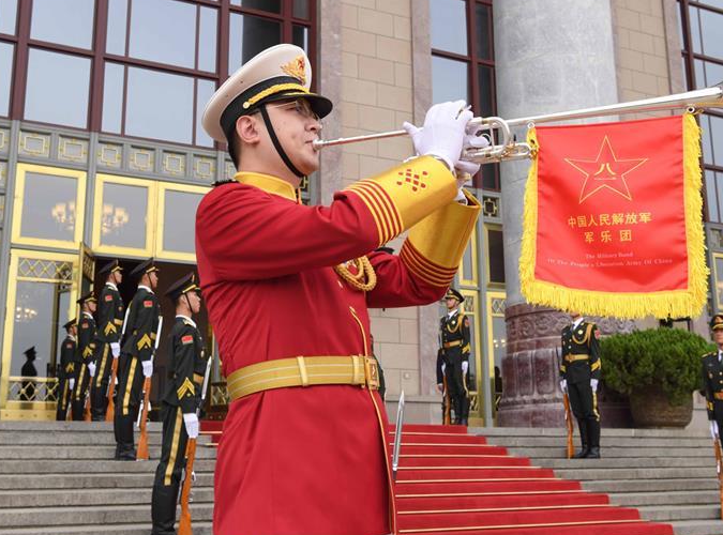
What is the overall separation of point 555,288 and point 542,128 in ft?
2.34

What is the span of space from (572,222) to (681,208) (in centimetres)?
48

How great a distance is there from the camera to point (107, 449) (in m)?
8.35

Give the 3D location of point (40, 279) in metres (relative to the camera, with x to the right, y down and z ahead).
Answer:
(-4.80, 0.18, 13.34)

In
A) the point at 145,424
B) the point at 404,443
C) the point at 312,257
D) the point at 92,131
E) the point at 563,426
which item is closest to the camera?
the point at 312,257

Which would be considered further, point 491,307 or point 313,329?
point 491,307

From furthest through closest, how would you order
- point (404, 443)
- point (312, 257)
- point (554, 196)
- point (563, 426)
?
1. point (563, 426)
2. point (404, 443)
3. point (554, 196)
4. point (312, 257)

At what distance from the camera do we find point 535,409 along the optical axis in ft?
39.2

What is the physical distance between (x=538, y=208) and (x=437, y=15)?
46.4 ft

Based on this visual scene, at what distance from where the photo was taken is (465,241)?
2630 mm

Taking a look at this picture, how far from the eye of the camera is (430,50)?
16.5 metres

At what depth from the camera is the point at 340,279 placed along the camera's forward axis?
2.46m

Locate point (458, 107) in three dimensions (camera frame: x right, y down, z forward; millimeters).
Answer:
(268, -440, 2380)

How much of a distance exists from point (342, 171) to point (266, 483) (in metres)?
13.1

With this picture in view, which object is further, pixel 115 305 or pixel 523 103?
pixel 523 103

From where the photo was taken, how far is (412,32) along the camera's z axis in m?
16.3

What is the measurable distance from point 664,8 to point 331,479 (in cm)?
1902

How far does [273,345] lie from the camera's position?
2229 mm

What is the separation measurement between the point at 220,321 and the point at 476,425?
45.4 ft

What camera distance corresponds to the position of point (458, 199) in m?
2.60

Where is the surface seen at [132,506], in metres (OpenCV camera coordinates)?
(-1.84, 1.93, 7.22)

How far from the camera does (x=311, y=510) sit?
2.08 metres

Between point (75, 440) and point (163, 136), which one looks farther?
point (163, 136)
